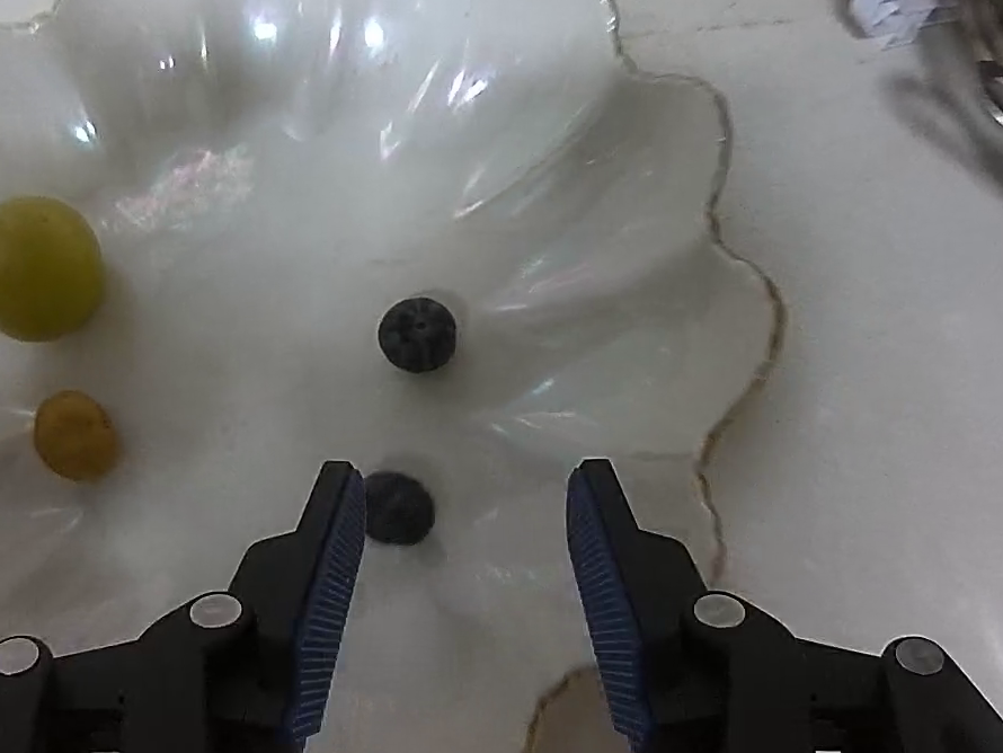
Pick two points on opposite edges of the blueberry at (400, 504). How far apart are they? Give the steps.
Physical size ≈ 2.0 cm
Edges: (400, 472), (400, 546)
Size in pixels = 546 − 472 = 74 px
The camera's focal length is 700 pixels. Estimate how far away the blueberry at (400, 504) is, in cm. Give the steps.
Depth = focal length × physical size ÷ size in pixels = 700 × 2.0 ÷ 74 = 18.9 cm
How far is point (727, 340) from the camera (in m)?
0.150
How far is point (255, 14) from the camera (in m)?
0.229
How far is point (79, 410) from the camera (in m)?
0.180
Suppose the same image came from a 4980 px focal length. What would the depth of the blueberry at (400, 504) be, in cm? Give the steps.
Depth = focal length × physical size ÷ size in pixels = 4980 × 2.0 ÷ 74 = 134.6 cm
